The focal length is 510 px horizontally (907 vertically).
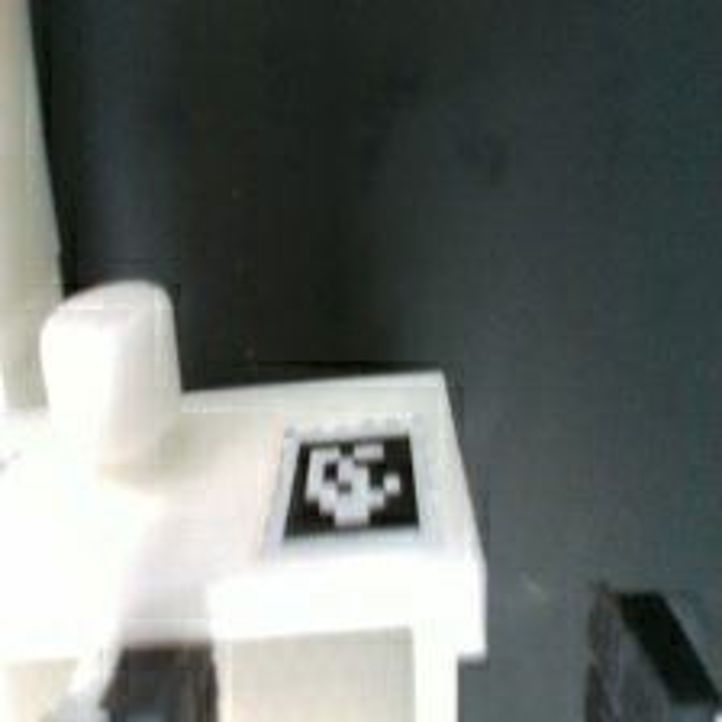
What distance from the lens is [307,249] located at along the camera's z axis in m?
0.153

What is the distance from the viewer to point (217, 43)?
5.58 inches

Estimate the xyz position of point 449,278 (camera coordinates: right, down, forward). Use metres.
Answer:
(0.025, -0.013, 0.154)

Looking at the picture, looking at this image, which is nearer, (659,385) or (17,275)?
(17,275)

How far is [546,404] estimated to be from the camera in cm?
16.1

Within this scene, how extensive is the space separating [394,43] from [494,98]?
2.9 centimetres

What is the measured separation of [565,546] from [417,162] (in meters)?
0.088

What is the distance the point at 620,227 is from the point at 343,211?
0.267 feet

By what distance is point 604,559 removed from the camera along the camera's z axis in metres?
0.171

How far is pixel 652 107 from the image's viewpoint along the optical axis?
5.66 inches

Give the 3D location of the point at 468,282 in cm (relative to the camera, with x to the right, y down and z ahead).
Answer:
(3.1, -1.2, 15.4)

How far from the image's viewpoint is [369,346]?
6.23 inches

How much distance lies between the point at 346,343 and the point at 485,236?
4.6 cm

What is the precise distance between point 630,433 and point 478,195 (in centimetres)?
6.6

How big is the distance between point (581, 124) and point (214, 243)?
0.108m

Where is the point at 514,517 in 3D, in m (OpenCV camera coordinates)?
(0.049, 0.030, 0.169)

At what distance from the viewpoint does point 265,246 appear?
6.00 inches

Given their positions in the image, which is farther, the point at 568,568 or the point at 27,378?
the point at 568,568

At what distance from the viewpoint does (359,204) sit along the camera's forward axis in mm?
150

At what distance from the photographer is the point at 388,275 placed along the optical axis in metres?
0.154

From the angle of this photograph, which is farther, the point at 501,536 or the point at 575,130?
the point at 501,536
